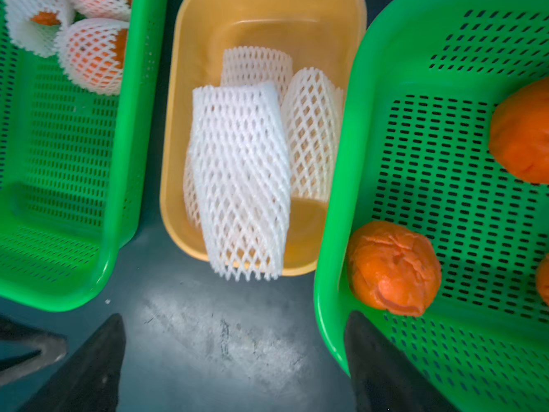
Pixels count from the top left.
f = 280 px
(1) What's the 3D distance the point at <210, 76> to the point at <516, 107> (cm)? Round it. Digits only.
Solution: 26
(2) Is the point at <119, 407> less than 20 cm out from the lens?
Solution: nope
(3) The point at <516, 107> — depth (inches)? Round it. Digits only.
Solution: 9
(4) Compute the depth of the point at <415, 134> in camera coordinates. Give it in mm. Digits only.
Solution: 286
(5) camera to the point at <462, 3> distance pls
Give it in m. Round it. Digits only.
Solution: 0.19
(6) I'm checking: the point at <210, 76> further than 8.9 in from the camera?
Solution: yep
